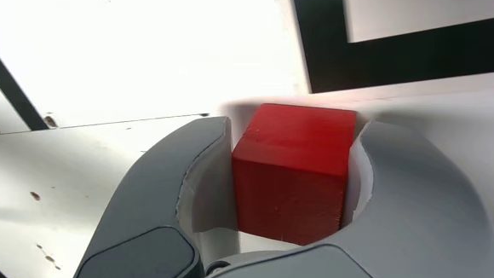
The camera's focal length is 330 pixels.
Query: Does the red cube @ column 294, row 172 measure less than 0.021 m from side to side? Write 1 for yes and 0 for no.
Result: 0
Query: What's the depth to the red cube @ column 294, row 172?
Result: About 11.1 cm.
